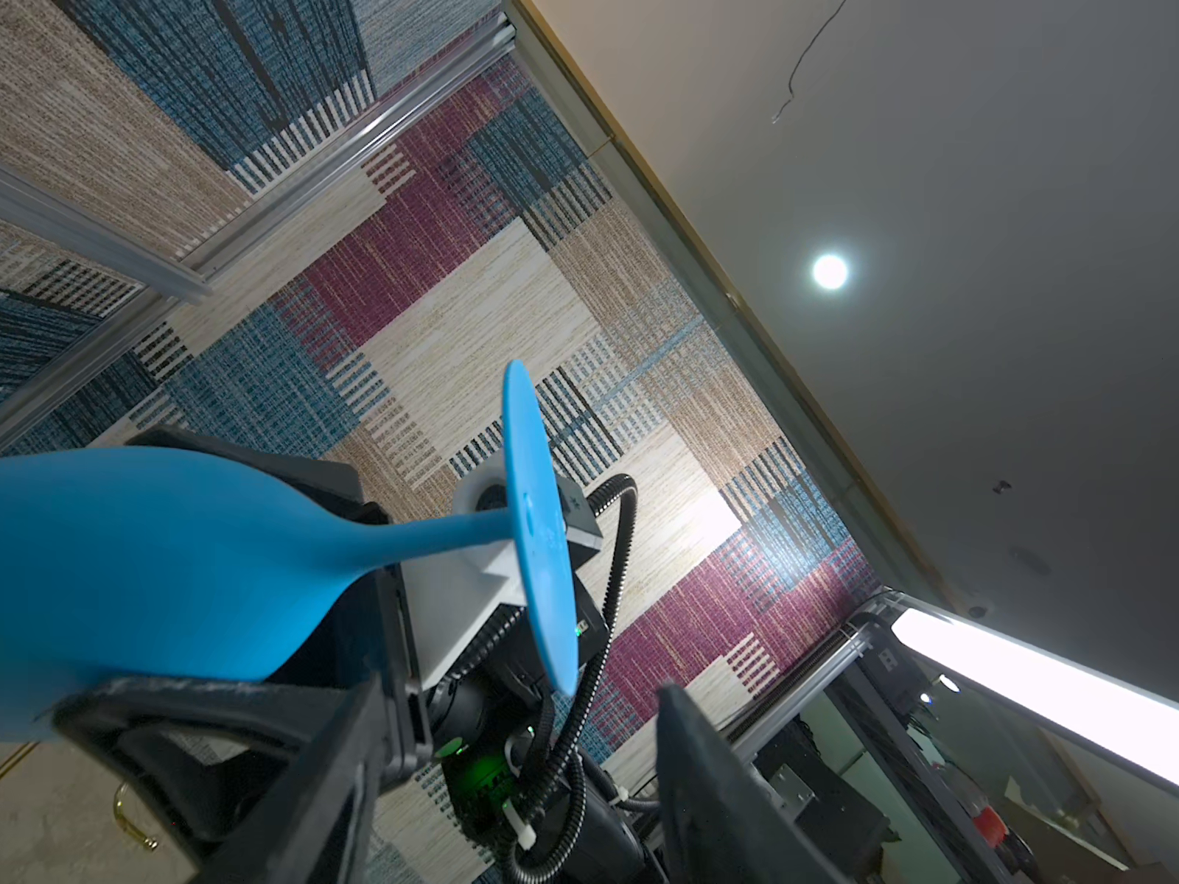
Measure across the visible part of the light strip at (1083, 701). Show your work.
Real size ≈ 6.4 cm
Opposite edges: (1069, 730), (1098, 673)
Size in pixels = √((1098 − 1069)² + (730 − 673)²) = 64 px
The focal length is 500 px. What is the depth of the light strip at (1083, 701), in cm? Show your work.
Depth = focal length × real size ÷ size in pixels = 500 × 6.4 ÷ 64 = 50.0 cm
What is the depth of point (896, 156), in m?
1.438
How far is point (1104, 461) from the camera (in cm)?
149.3
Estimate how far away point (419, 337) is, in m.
0.730
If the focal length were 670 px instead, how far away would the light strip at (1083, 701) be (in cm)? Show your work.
Depth = focal length × real size ÷ size in pixels = 670 × 6.4 ÷ 64 = 67.0 cm
